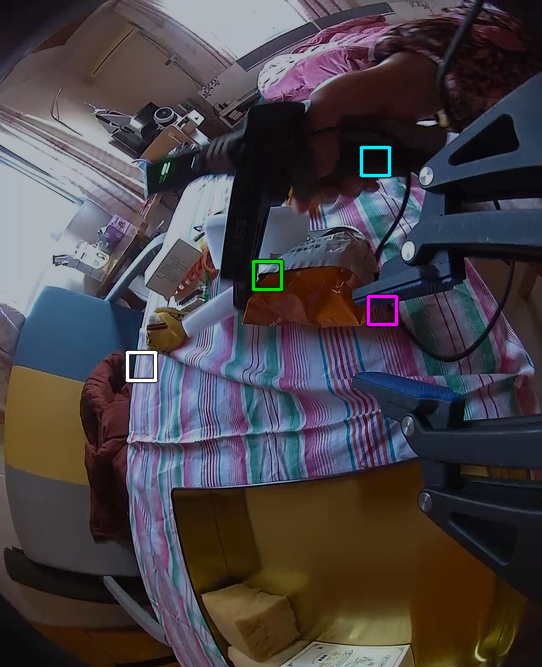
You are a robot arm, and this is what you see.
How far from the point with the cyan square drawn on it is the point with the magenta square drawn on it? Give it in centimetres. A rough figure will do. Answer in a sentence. The segment joining the point with the magenta square drawn on it and the point with the cyan square drawn on it has a length of 11 cm.
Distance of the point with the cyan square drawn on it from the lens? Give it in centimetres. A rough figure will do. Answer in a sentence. The camera sees the point with the cyan square drawn on it at a depth of 13 cm.
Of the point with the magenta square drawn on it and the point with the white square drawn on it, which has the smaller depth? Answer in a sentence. The nearer to the camera, of the point with the magenta square drawn on it and the point with the white square drawn on it, is the point with the magenta square drawn on it.
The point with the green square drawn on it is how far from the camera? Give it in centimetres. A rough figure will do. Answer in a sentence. The estimated depth of the point with the green square drawn on it from the camera is 19 cm.
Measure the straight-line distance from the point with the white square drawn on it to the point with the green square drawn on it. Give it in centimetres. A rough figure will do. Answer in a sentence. The real-world distance between the point with the white square drawn on it and the point with the green square drawn on it is approximately 37 cm.
